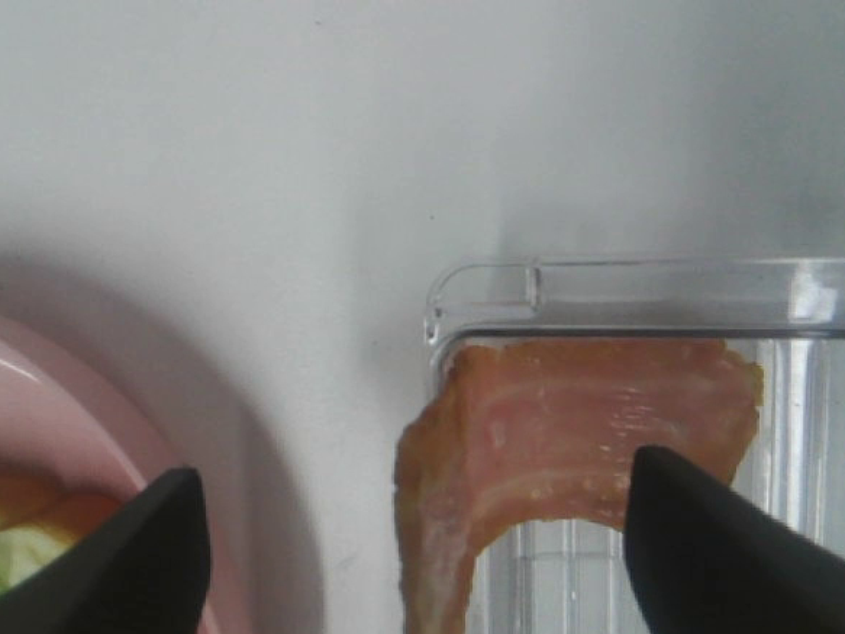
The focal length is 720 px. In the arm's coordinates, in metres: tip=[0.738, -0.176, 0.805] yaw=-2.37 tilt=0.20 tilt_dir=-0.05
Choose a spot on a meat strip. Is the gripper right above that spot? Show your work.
Meat strip: at (577, 421)
Where the gripper would land: (404, 511)
Offset right in the picture ≈ 0.035 m
Offset up in the picture ≈ -0.003 m
Picture right, in the arm's axes = (cos(yaw), sin(yaw)) = (cos(-2.37), sin(-2.37)) = (-0.717, -0.697)
Picture up, in the arm's axes = (-sin(yaw), cos(yaw)) = (0.697, -0.717)
Move = offset right * picture right + offset up * picture up = 0.035 * (-0.717, -0.697) + (-0.003) * (0.697, -0.717) = (-0.027, -0.022) m
Goal = tip + move = (0.738, -0.176) + (-0.027, -0.022) = (0.711, -0.198) m
Length of the move = sqrt((-0.027)^2 + (-0.022)^2) = 0.035 m
Lined up (within 0.02 m)? 0.035 >= 0.02, so no
